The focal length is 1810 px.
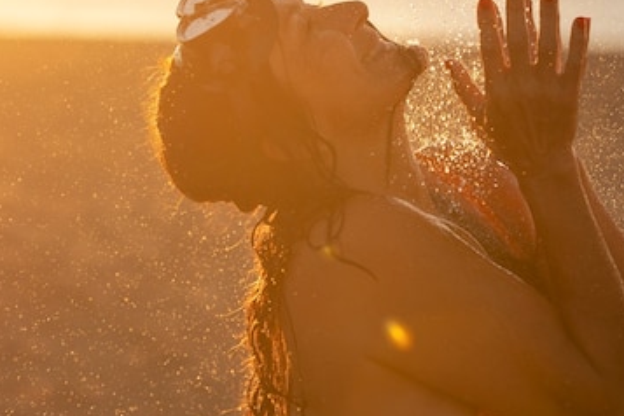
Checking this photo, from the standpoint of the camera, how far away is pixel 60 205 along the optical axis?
1559 cm

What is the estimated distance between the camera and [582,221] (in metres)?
3.24

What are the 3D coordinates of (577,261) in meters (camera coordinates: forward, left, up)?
(3.23, -0.47, -0.09)

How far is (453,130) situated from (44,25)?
40.4 metres

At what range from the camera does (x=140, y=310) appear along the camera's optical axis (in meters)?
11.1

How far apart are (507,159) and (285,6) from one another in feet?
2.11

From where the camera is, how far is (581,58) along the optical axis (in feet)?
10.5

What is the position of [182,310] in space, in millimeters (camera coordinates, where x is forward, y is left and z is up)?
(11062, 793, -627)

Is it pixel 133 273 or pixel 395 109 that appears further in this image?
pixel 133 273

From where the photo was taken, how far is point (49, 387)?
9435mm

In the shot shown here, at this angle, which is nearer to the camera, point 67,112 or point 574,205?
point 574,205

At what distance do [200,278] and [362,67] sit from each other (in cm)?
852

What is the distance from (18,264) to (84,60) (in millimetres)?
21487

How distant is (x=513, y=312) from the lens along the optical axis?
3263 millimetres

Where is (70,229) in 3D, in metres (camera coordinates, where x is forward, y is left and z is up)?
(14.28, 1.92, -0.17)

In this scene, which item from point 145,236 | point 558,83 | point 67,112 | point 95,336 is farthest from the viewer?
point 67,112

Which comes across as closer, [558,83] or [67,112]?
[558,83]

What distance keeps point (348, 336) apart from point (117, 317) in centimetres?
771

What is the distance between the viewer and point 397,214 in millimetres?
3369

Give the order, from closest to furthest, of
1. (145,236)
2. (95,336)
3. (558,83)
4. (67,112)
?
(558,83)
(95,336)
(145,236)
(67,112)

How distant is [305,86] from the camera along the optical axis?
12.0 feet

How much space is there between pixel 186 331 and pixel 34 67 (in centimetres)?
2254

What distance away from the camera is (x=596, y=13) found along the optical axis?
67348mm
